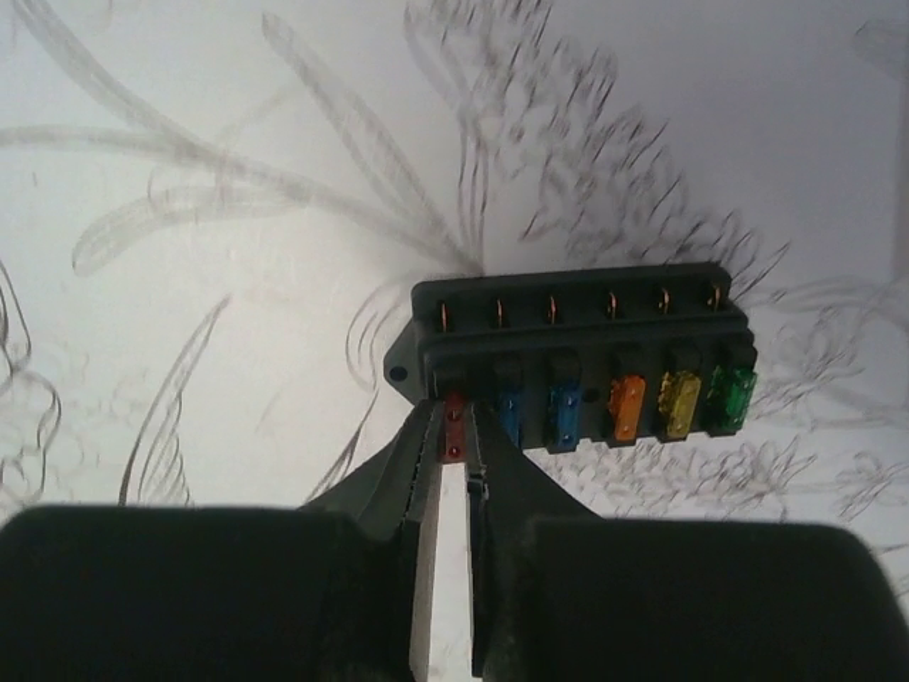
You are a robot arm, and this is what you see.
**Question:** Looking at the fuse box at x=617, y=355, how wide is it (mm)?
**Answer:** Approximately 49 millimeters

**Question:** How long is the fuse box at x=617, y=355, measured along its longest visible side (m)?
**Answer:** Approximately 0.104 meters

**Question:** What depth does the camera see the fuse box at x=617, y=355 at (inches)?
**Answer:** Approximately 5.8 inches

